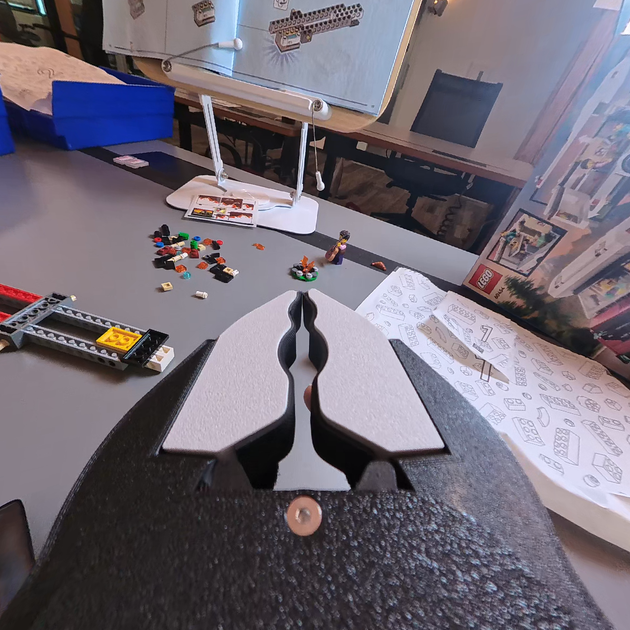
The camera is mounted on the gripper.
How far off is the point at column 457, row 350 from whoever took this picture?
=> 29.7 cm.
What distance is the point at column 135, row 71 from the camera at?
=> 426.4 cm.
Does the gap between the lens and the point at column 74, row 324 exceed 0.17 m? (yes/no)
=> Yes.
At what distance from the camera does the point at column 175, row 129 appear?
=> 325.2 cm.
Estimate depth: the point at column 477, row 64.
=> 475.0 cm.
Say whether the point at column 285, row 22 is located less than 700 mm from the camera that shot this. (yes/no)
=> Yes.
